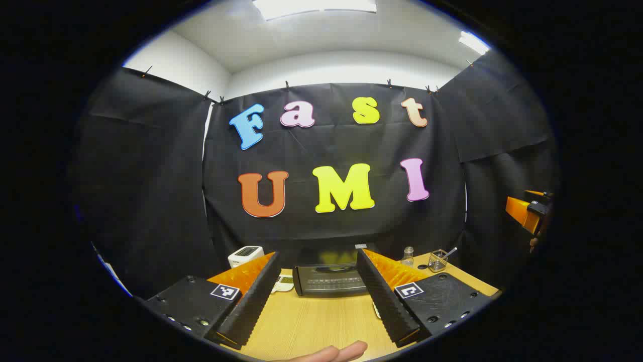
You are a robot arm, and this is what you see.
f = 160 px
Going by depth from the camera, is the electric oven at (329, 279) the nearer one relative to point (311, 239)? Return JSON.
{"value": true}

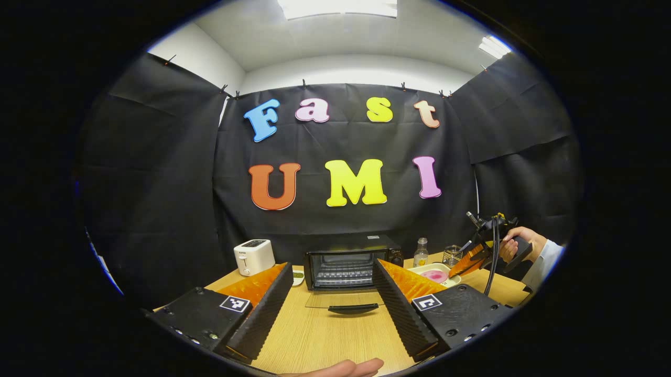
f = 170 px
Going by depth from the camera, is the white toaster at (254, 256) the nearer one relative to point (465, 171)? Return JSON.
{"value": true}

